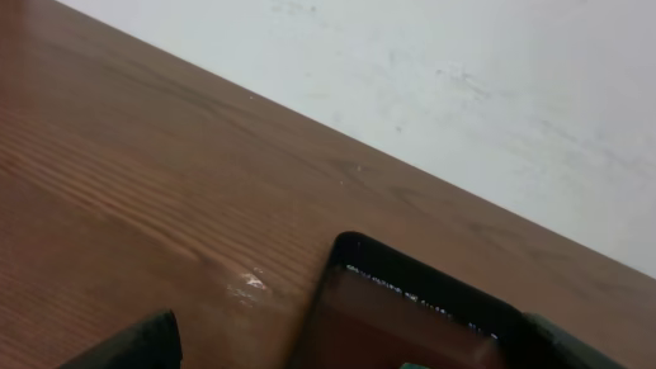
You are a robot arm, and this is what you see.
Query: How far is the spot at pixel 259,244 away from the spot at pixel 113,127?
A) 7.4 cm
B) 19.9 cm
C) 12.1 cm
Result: B)
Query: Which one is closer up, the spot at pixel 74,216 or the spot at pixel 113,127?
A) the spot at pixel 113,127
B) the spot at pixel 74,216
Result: B)
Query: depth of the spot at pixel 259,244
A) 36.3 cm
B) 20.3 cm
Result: A)
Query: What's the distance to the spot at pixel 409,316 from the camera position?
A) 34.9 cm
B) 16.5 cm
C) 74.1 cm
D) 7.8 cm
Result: A)
